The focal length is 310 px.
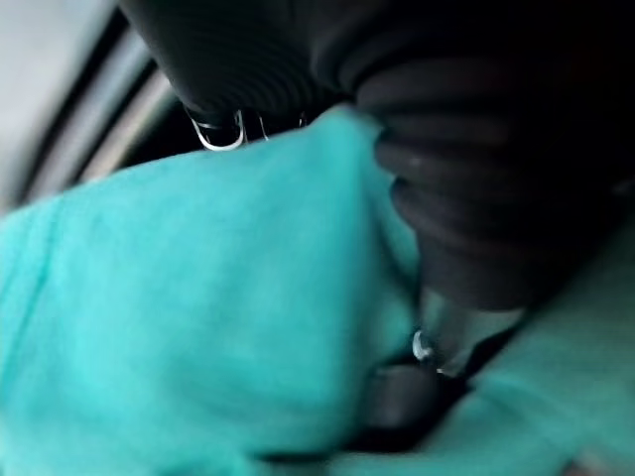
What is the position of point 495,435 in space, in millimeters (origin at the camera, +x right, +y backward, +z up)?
(43, -77, -45)

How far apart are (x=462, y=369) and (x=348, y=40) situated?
3.19 inches

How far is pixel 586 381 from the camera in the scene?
0.067 m

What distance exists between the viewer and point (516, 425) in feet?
0.249

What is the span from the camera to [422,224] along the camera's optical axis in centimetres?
6.6

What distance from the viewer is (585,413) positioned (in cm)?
6.8

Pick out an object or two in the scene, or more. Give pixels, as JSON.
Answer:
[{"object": "teal laundry", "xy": [178, 328]}]

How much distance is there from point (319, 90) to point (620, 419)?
4.76 inches

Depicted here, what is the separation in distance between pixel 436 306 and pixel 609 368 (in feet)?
0.123

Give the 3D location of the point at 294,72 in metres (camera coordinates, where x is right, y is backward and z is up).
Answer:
(-0.006, -0.063, 0.037)

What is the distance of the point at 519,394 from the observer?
0.252 ft

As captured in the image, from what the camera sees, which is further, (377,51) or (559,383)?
(559,383)

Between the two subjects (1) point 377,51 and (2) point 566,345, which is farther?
(2) point 566,345

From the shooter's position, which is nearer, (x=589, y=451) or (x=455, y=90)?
(x=455, y=90)

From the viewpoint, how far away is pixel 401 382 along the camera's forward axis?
0.087 m

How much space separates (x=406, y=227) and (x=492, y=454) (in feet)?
0.195

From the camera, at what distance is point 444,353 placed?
83 mm

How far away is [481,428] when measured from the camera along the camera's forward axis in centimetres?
7.9
